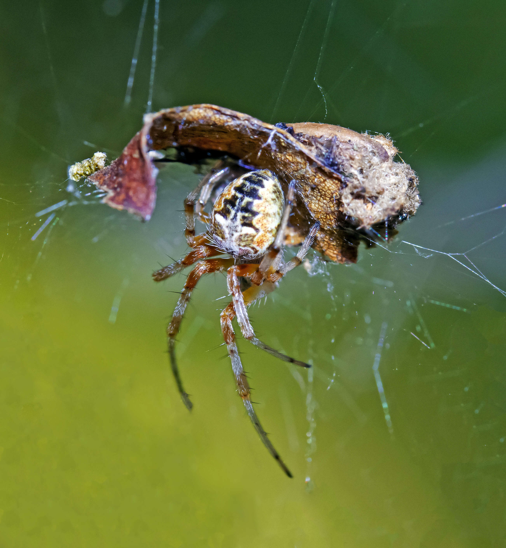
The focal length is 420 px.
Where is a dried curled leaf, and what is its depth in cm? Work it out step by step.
Position in the image: (283, 151)
Endpoints: (127, 145), (418, 194)
Apparent size = sqrt((418 - 127)^2 + (194 - 145)^2) = 295 px
Real size: about 1.6 cm
Distance from the camera = focal length * real size / apparent size = 420 * 1.6 / 295 = 2.3 cm
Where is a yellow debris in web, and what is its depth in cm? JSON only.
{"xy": [87, 166], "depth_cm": 2.5}
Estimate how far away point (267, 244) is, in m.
0.030
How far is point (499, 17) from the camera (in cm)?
3.3
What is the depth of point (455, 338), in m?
0.036
